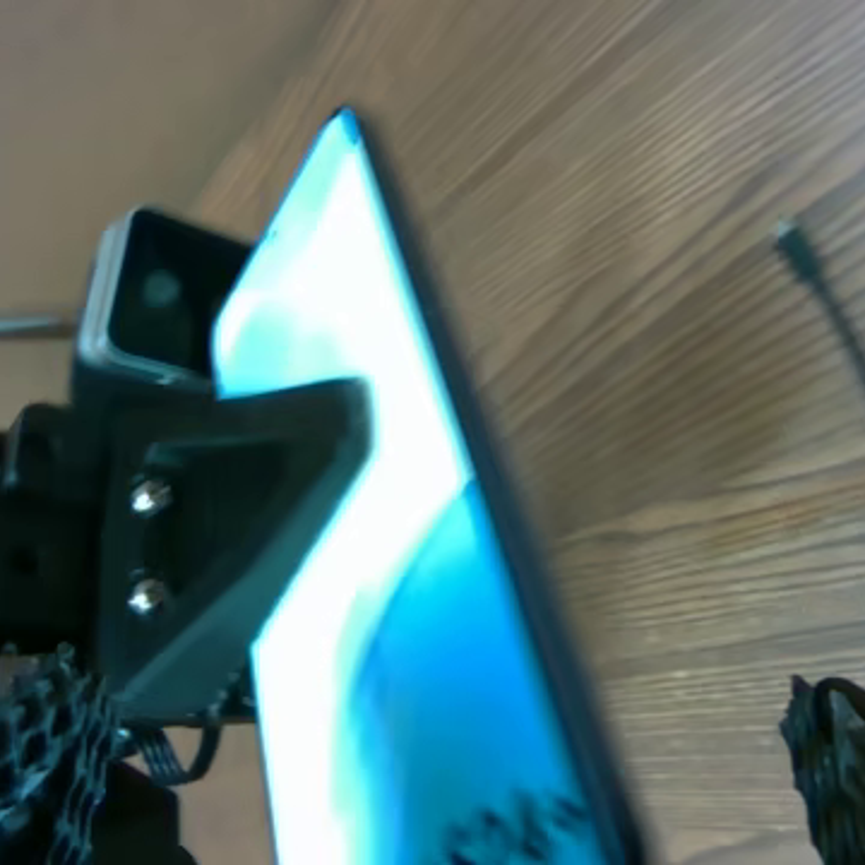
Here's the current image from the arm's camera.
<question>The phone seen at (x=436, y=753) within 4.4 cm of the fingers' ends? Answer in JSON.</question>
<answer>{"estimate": true}</answer>
